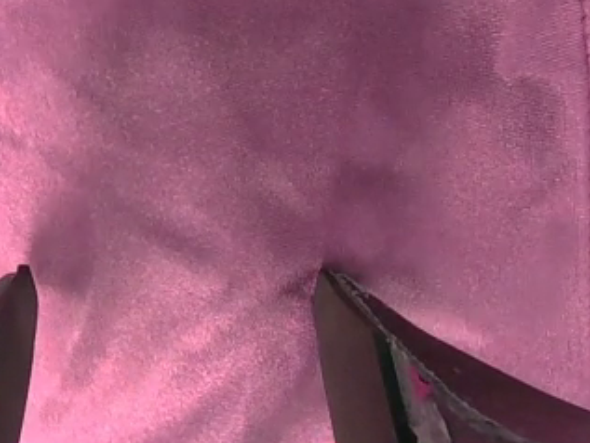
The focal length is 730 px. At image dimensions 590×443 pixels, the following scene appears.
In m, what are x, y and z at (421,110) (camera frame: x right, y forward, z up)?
(0.023, 0.138, 0.020)

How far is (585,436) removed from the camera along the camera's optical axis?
7.4cm

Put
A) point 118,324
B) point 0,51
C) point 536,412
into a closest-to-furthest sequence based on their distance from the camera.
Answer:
point 536,412 < point 0,51 < point 118,324

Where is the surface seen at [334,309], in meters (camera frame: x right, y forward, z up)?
(0.007, 0.137, -0.016)

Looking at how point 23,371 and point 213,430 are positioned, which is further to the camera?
point 213,430

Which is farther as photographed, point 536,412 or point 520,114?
point 520,114

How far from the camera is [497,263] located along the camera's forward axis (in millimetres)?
155

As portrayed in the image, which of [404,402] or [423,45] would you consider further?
[423,45]

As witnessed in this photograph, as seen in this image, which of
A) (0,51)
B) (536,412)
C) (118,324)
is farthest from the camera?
(118,324)

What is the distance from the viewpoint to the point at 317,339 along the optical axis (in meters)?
0.160

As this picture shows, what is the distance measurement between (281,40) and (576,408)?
7.6cm

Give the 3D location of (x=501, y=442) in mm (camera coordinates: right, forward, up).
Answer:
(19, 71, -20)

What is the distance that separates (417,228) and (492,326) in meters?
0.030

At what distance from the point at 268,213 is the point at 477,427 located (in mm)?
76

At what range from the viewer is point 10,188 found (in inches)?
5.54

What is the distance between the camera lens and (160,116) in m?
0.135

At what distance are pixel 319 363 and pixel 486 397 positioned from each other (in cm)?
7.9

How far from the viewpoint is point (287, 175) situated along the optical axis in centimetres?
14.3

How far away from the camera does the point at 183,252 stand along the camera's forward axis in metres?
0.150

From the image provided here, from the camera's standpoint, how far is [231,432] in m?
0.173

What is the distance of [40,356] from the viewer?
0.529 feet

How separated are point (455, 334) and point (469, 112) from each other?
0.165 feet
